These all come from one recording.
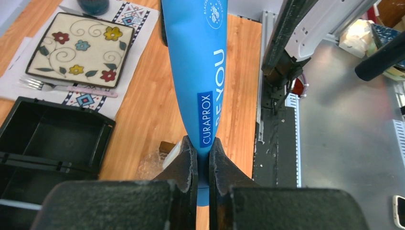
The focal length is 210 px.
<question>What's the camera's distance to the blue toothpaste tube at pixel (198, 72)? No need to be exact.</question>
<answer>About 92 mm from the camera.</answer>
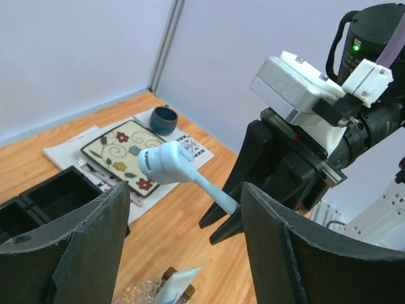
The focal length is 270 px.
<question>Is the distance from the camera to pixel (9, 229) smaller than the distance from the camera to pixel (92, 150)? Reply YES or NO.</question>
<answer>YES</answer>
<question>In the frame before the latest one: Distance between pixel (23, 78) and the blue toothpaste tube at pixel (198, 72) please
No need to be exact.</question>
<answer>Estimated: 595 mm.</answer>
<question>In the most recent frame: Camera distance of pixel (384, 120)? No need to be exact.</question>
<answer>Its depth is about 240 mm.</answer>
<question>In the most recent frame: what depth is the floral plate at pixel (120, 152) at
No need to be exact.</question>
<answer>About 728 mm.</answer>
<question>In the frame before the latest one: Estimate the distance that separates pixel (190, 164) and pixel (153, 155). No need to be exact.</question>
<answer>Somewhere around 414 mm.</answer>
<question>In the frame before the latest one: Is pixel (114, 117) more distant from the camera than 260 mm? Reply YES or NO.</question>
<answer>YES</answer>
